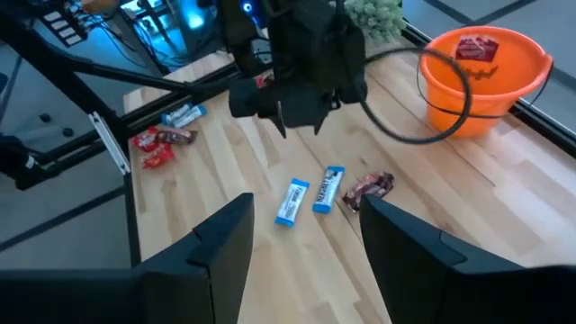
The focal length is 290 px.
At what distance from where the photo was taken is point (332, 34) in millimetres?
270

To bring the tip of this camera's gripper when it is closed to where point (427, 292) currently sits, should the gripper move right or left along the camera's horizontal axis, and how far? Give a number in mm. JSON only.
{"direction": "right", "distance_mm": 22}

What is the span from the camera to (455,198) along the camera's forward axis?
1.523 feet

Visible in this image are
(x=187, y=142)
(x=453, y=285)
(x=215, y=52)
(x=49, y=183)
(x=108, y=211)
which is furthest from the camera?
(x=49, y=183)

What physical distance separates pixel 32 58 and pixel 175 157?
12.12 inches

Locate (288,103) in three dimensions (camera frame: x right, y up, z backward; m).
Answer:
(0.002, 0.066, -0.345)

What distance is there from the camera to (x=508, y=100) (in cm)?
39.8

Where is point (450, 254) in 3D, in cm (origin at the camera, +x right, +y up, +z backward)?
(3.6, -2.1, -6.4)

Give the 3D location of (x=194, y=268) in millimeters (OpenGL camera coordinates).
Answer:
(-18, -21, -57)

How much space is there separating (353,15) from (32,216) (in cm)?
228.8

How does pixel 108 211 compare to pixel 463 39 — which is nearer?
pixel 463 39

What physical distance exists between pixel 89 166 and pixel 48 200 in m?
0.325

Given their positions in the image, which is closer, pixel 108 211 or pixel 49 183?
pixel 108 211

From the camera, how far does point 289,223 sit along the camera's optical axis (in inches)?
19.52

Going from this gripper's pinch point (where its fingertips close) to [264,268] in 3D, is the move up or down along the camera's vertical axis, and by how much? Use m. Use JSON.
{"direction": "down", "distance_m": 0.158}

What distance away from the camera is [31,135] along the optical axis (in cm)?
227.7

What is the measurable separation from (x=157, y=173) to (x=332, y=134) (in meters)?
0.393

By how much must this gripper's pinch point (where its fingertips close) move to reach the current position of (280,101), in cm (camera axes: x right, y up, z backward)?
(-1.8, 8.9, -24.4)

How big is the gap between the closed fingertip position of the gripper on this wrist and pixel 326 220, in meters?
0.399

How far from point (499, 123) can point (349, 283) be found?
15.39 inches

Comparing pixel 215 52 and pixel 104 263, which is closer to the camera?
pixel 215 52

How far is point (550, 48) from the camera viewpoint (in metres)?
1.633

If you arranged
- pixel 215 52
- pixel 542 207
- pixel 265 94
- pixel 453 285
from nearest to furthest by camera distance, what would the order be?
pixel 453 285
pixel 265 94
pixel 542 207
pixel 215 52

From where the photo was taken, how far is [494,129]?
51.5 cm

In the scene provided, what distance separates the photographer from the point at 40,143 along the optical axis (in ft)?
7.215

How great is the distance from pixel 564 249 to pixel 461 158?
18.1 cm

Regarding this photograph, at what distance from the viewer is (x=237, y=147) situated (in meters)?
0.636
